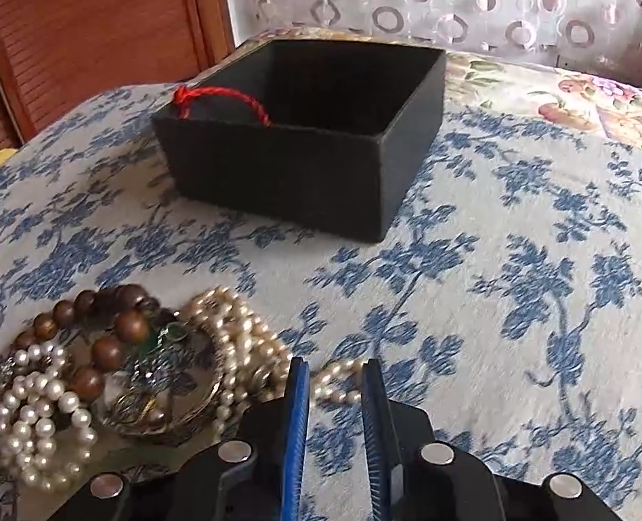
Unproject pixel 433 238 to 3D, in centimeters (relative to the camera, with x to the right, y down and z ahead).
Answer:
(5.3, -1.1, 19.4)

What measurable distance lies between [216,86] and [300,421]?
0.21m

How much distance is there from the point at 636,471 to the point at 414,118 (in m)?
0.18

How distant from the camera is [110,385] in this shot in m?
0.15

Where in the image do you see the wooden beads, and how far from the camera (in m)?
[133, 327], 0.143 m

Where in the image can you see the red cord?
[219,101]

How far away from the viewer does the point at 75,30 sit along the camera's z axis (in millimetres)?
790

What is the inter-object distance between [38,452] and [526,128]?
0.34 metres

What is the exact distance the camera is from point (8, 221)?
26.1 centimetres

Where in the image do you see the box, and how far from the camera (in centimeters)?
(297, 152), 17.4 centimeters

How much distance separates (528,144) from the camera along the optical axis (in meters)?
0.25

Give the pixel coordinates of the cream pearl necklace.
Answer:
(236,335)

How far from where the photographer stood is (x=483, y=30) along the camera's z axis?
1666 millimetres

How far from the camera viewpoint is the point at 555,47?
1559mm

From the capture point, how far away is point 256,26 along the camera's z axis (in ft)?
6.83

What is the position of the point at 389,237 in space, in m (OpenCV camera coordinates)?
(0.033, -0.011, 0.198)

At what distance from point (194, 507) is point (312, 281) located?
12.7 centimetres

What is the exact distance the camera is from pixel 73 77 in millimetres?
837

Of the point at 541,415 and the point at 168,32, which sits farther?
the point at 168,32

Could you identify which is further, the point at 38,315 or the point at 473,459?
the point at 38,315

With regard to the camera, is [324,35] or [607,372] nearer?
[607,372]
